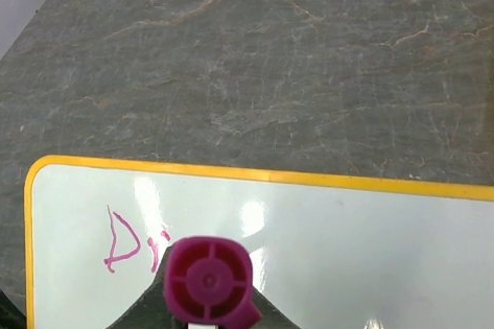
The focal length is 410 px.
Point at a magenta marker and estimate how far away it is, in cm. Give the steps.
Location: (208, 291)
Edges: (165, 287), (252, 287)
Size in pixels = 252 - 165 = 87 px
Actual size ≈ 1.5 cm
Depth = focal length · actual size / size in pixels = 410 · 1.5 / 87 = 7.1 cm
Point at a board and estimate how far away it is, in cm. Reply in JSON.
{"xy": [354, 255], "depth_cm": 18.5}
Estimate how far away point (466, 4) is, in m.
0.427
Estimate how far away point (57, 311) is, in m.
0.266
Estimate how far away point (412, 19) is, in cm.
44.0
